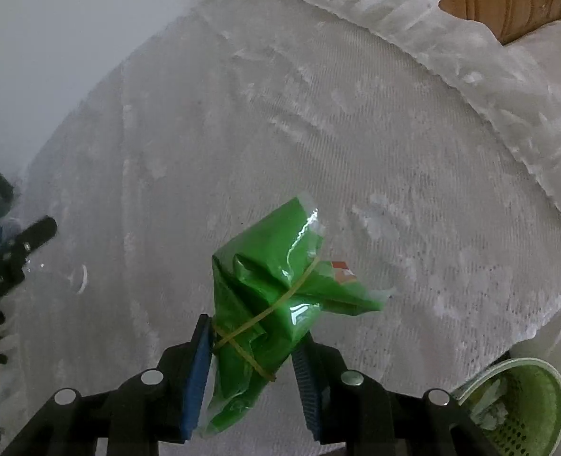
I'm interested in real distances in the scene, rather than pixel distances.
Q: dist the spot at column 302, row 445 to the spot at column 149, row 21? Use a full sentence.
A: The Euclidean distance from the spot at column 302, row 445 to the spot at column 149, row 21 measures 23 inches.
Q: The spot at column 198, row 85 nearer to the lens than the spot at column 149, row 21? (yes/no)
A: Yes.
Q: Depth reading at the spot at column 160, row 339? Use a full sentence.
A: The spot at column 160, row 339 lies at roughly 7 inches from the camera.
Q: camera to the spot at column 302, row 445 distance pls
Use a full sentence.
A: The camera depth at the spot at column 302, row 445 is 5 inches.
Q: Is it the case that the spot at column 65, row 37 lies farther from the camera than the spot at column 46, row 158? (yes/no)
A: No.
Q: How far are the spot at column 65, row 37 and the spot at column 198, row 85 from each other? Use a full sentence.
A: The spot at column 65, row 37 and the spot at column 198, row 85 are 13 inches apart.
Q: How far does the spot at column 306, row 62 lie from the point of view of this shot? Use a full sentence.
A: From where the picture was taken, the spot at column 306, row 62 is about 9 inches away.
